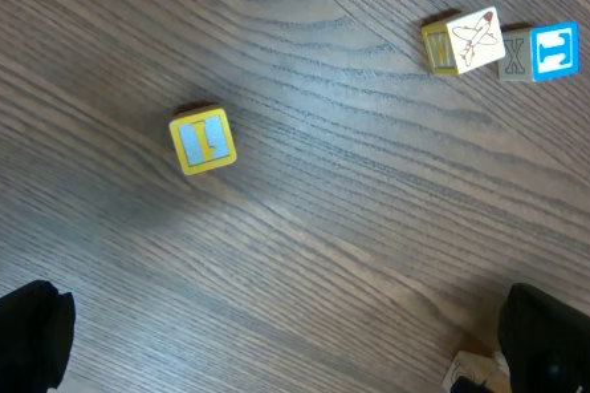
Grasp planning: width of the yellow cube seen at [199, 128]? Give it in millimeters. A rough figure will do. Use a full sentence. Width-wise, the yellow cube seen at [199, 128] comes in at 30 millimetres.
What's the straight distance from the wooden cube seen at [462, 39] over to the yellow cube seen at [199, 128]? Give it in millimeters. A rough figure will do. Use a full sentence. The wooden cube seen at [462, 39] and the yellow cube seen at [199, 128] sit about 152 millimetres from each other.
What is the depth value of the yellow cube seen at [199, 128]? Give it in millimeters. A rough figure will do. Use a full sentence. The estimated depth of the yellow cube seen at [199, 128] from the camera is 224 millimetres.
